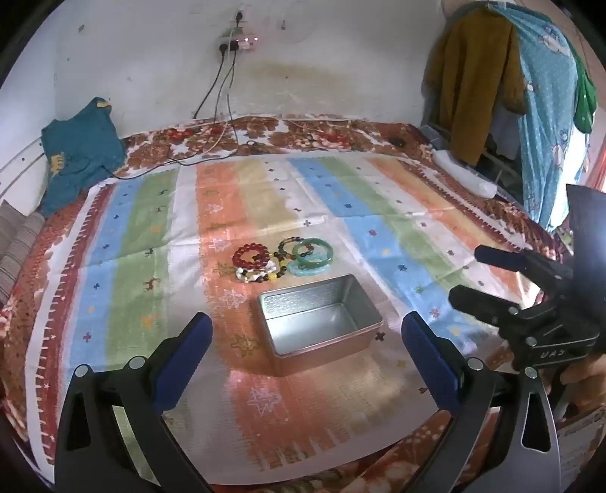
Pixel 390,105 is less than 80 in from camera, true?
Yes.

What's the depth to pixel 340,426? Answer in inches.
Around 8.3 in.

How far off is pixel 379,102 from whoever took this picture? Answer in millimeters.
Pixel 379,102 sits about 1092 mm away.

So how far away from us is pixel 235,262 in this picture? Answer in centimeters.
Around 40.6 cm.

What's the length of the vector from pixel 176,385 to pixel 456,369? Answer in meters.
They're about 0.105 m apart.

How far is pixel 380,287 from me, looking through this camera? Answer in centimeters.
The depth is 39.5 cm.

